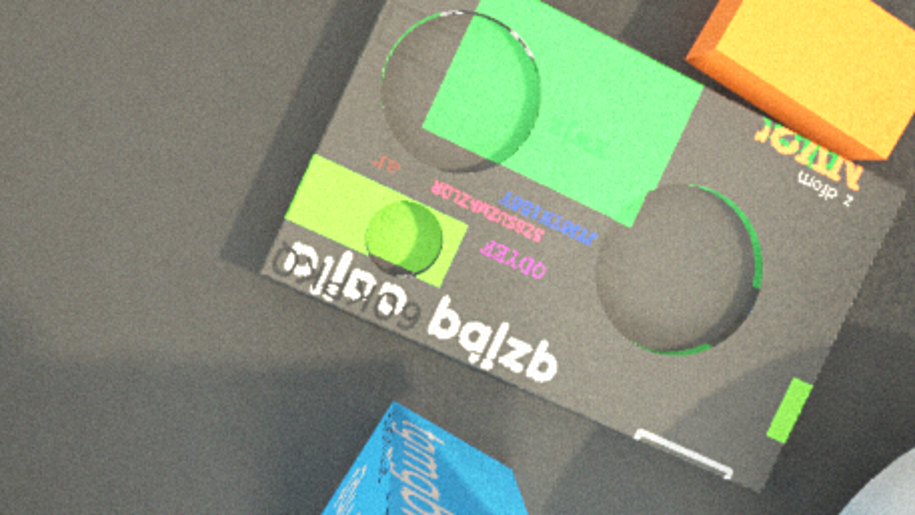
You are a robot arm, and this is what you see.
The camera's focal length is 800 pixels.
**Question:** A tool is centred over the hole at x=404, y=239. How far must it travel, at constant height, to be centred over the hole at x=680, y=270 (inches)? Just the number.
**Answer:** 2.5

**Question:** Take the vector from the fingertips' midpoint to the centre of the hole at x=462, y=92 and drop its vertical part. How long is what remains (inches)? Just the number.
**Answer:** 3.1

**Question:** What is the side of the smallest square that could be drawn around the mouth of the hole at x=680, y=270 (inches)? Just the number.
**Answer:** 1.6

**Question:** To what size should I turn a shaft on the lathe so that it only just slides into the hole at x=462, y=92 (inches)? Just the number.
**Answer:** 1.4

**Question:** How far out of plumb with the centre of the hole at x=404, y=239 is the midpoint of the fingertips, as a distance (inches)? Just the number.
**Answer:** 2.0

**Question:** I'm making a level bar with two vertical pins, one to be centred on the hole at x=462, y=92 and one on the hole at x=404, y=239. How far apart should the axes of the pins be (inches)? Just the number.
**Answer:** 1.3

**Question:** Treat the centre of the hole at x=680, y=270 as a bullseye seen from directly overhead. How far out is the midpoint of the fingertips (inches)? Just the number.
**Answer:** 2.1

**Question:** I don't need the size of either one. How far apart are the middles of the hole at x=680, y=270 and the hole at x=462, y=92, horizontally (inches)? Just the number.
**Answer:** 2.5

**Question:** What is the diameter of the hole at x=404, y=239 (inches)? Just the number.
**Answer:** 0.7

